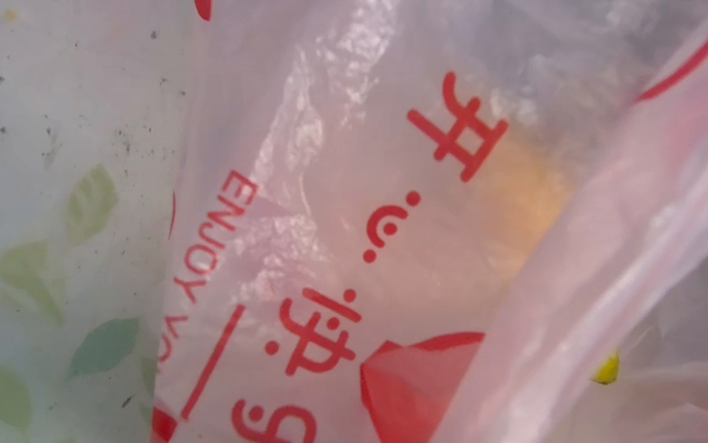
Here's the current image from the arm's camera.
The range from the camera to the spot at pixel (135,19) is 19.9 cm.
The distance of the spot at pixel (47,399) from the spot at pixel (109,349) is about 2.5 cm.
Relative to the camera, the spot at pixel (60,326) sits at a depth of 15.7 cm.
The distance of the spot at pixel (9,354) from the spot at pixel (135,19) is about 14.3 cm.
